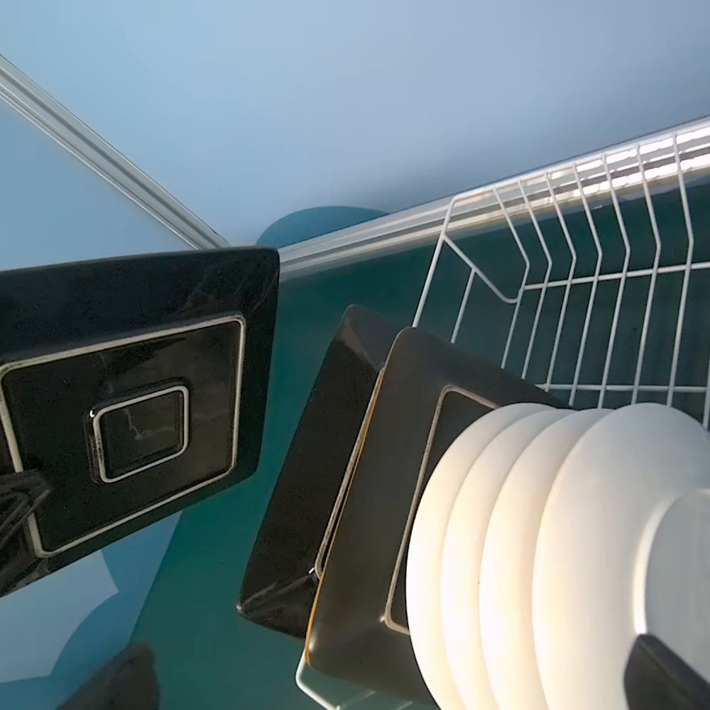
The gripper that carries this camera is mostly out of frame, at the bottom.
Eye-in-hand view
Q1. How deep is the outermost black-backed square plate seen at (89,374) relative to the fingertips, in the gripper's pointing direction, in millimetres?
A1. 180 millimetres

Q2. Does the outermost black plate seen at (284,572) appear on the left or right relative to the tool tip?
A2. left

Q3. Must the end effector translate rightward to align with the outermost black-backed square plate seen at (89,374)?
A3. nope

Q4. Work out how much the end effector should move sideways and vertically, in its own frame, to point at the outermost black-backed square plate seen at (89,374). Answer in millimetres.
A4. left: 158 millimetres; down: 25 millimetres

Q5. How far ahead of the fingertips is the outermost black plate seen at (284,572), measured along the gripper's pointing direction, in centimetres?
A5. 15.7 centimetres

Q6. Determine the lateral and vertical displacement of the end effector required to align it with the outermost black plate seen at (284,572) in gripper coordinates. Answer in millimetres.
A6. left: 57 millimetres; down: 143 millimetres

